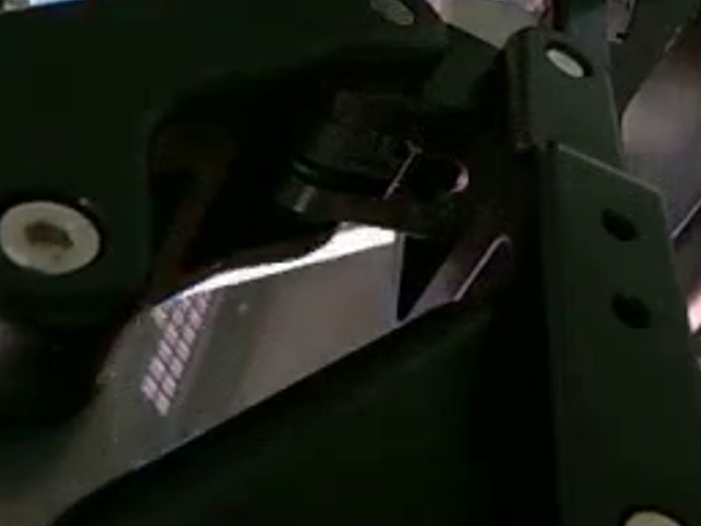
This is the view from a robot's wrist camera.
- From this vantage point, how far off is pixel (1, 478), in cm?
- Approximately 7.4 centimetres.
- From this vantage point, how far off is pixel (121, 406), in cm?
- Approximately 8.1 centimetres.
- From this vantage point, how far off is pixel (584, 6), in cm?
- Approximately 13.2 centimetres.
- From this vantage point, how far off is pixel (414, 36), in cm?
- Approximately 10.9 centimetres.
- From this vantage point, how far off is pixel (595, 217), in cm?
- Approximately 9.0 centimetres.
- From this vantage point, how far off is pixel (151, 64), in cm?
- Approximately 9.1 centimetres.
